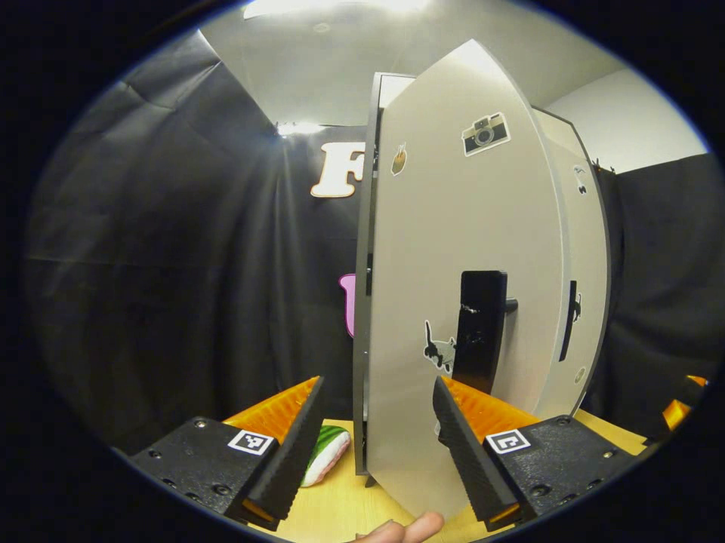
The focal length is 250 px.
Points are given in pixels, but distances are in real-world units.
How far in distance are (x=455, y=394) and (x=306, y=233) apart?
80.0 centimetres

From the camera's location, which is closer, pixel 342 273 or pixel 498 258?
pixel 498 258

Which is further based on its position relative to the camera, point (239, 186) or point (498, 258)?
point (239, 186)

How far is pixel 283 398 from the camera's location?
0.10 m

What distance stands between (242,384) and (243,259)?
0.48 m

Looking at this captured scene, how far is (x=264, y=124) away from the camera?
27.45 inches

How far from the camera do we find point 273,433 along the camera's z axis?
0.240 ft

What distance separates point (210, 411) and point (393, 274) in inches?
26.08

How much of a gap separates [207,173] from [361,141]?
60.7 cm

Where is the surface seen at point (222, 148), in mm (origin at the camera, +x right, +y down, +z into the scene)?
(-394, -381, 500)

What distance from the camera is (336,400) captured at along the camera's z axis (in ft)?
2.73

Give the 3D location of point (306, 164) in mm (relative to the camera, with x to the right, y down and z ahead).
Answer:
(-229, -488, 864)

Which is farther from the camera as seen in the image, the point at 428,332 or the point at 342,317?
the point at 342,317

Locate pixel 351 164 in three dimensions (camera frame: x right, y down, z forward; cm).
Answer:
(-4.6, -44.4, 80.7)

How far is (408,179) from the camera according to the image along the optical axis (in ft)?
0.82

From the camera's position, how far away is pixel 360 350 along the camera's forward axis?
12.31 inches

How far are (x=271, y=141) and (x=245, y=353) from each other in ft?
2.98

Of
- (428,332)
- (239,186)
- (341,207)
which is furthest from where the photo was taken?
(341,207)

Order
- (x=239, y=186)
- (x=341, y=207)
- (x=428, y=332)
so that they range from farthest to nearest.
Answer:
(x=341, y=207) > (x=239, y=186) > (x=428, y=332)

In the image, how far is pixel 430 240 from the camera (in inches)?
8.44

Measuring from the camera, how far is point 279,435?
0.236 ft

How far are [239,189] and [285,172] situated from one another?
0.931 feet

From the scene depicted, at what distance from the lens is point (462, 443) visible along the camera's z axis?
0.07 m
